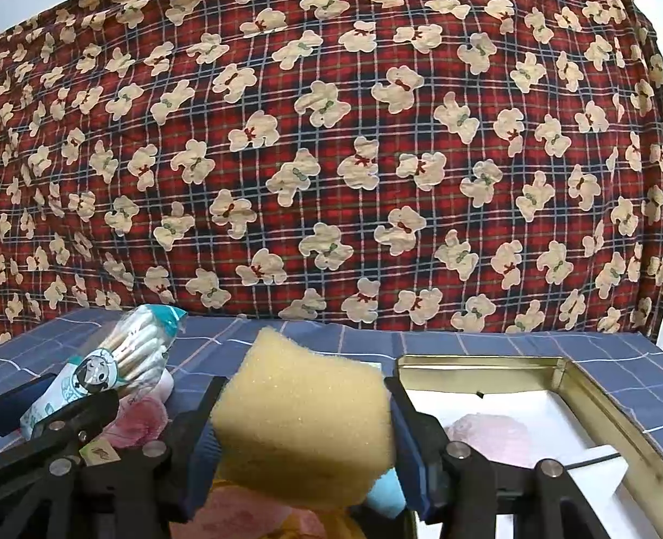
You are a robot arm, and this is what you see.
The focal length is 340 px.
Query: Work out which of point (426, 65) and point (522, 446) is closer to the camera.
Result: Point (522, 446)
Query: Where along the depth axis is point (123, 36), counting from the camera? Round it. Write numbers in words.
Result: Forty-three centimetres
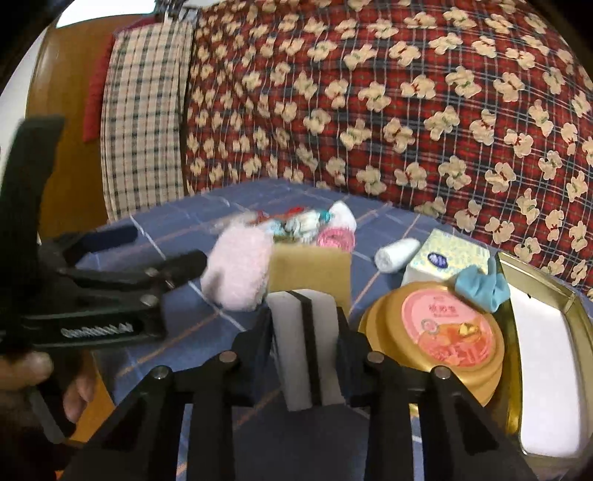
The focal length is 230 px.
Query: Work out which of point (377, 392) and point (221, 306) is closer to the camera.
Result: Point (377, 392)
Query: Where along the depth axis is point (454, 256), counting from the camera? Round it. Write numbers in words.
Result: Twenty centimetres
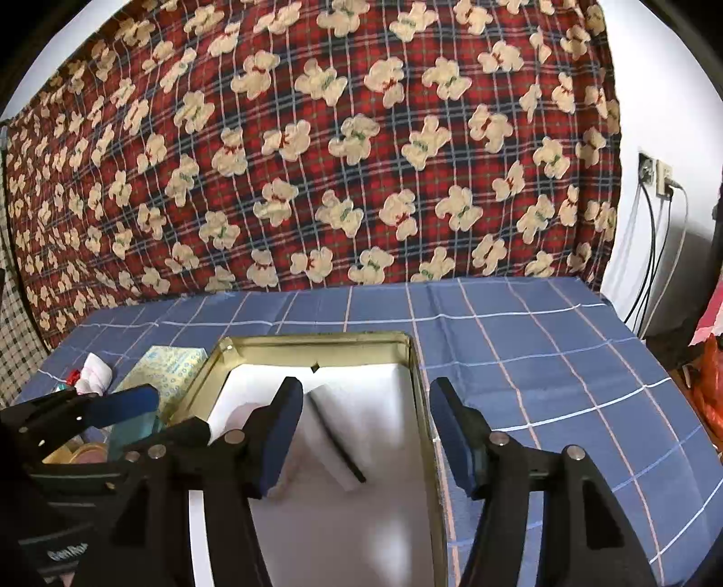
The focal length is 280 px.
Query: Work out which of point (172, 306) and point (381, 436) is closer to the camera.
Result: Point (381, 436)
Query: Where along the depth axis is point (399, 183), counting from the camera? Round it. Write numbers in words.
Result: Thirty-eight centimetres
